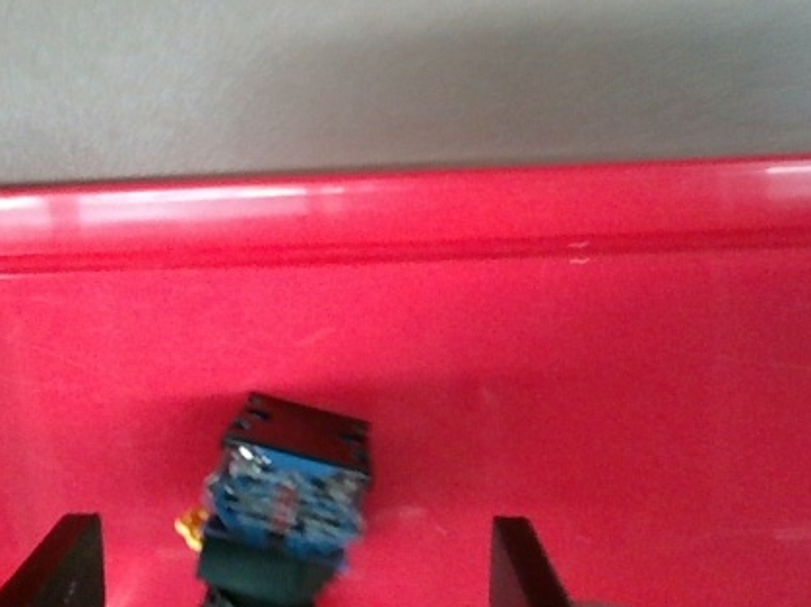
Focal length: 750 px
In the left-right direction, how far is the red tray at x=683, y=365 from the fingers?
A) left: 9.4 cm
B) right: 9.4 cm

B)

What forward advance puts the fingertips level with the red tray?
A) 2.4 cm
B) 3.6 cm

A)

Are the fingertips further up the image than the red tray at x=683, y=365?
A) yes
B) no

B)

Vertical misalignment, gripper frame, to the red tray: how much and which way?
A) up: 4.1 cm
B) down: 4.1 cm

A)

